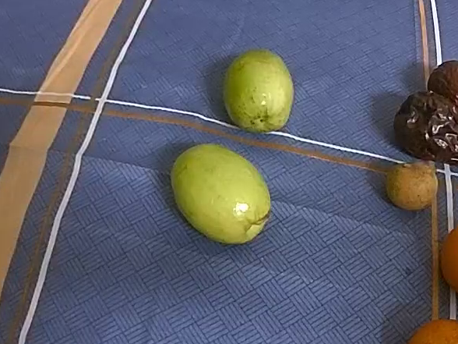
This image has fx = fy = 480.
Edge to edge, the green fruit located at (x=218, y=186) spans 5 centimeters.
